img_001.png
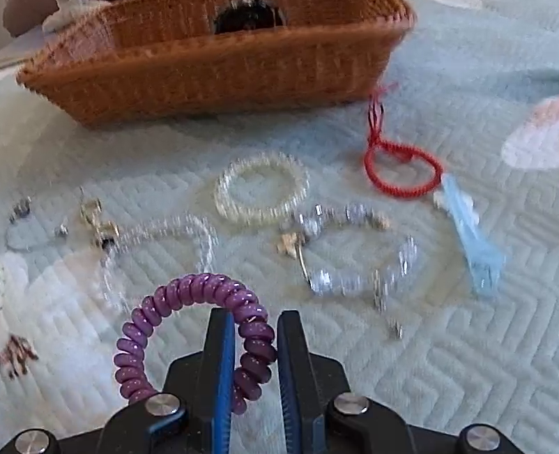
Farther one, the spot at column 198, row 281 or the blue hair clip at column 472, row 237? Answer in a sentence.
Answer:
Between the spot at column 198, row 281 and the blue hair clip at column 472, row 237, the one lying at greater depth is the blue hair clip at column 472, row 237.
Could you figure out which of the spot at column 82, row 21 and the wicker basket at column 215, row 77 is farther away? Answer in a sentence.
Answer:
For the spot at column 82, row 21 versus the wicker basket at column 215, row 77, the deeper object is the spot at column 82, row 21.
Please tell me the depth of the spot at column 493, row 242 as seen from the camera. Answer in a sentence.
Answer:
From the viewpoint of this photo, the spot at column 493, row 242 is 188 mm away.
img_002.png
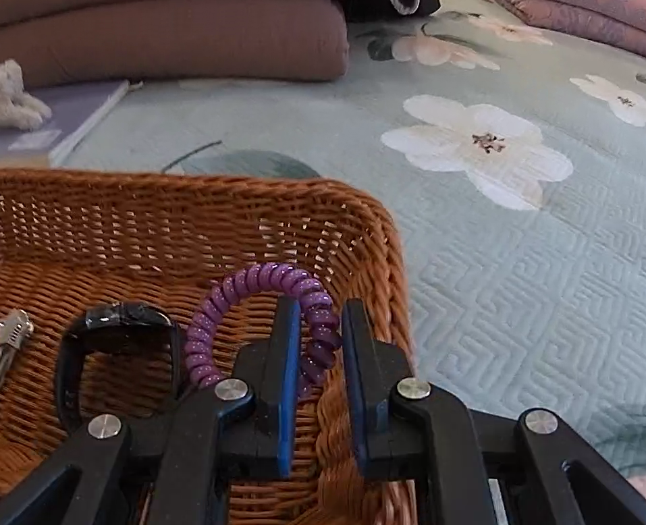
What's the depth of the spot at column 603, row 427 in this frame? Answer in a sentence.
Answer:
The estimated depth of the spot at column 603, row 427 from the camera is 179 mm.
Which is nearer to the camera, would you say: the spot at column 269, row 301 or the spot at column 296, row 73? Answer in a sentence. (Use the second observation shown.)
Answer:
Measured from the camera, the closer of the spot at column 269, row 301 and the spot at column 296, row 73 is the spot at column 269, row 301.
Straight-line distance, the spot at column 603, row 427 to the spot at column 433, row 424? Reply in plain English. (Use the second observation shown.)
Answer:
Straight-line distance, the spot at column 603, row 427 to the spot at column 433, row 424: 185 mm.
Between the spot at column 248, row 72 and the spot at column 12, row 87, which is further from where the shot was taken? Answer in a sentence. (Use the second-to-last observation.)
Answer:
Comparing how far the spot at column 12, row 87 and the spot at column 248, row 72 are from the camera, the farther is the spot at column 12, row 87.
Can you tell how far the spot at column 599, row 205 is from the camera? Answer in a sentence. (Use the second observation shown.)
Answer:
From where the picture was taken, the spot at column 599, row 205 is about 315 mm away.
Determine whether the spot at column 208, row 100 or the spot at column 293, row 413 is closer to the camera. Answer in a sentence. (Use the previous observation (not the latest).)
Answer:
Weighing the spot at column 208, row 100 against the spot at column 293, row 413 for camera distance, the nearer is the spot at column 293, row 413.
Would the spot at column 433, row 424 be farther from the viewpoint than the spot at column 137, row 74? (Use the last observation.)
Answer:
No.
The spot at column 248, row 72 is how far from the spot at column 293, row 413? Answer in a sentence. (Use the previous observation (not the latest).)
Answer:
Taking depth into account, the spot at column 293, row 413 and the spot at column 248, row 72 are 223 mm apart.
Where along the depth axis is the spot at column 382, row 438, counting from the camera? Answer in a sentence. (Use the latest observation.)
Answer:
The camera is separated from the spot at column 382, row 438 by 74 mm.
